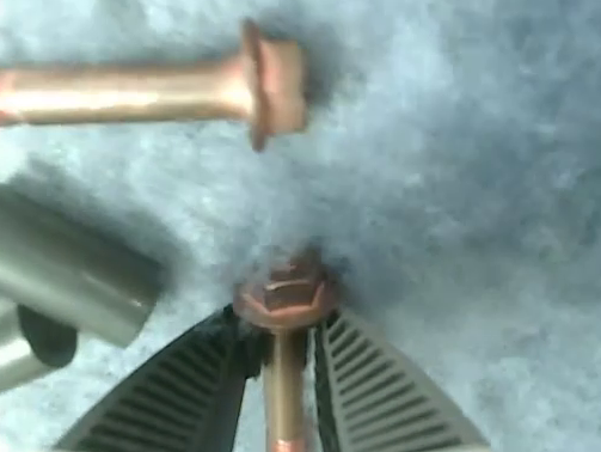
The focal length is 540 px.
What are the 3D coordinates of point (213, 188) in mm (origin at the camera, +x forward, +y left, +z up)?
(107, 17, 7)

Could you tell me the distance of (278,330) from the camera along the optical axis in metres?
0.109

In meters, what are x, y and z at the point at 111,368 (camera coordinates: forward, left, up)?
(0.128, 0.045, -0.034)

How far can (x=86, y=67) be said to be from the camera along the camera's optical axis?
93 mm

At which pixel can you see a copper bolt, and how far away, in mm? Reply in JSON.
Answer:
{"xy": [287, 352], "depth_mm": 115}

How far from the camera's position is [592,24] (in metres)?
0.098

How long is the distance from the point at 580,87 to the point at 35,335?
118mm

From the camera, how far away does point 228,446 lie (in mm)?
104

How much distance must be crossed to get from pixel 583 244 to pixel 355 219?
0.052 meters

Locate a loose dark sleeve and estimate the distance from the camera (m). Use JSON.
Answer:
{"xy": [57, 263], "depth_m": 0.101}

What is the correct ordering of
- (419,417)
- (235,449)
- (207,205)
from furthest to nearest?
(235,449) > (207,205) > (419,417)

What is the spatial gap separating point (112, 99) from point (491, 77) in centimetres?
6.9

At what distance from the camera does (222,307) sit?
121 millimetres

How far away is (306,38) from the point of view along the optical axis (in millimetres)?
94

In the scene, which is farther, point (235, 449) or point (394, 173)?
point (235, 449)

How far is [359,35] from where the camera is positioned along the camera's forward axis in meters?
0.095

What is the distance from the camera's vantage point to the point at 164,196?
107 mm

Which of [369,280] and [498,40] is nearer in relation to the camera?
[498,40]
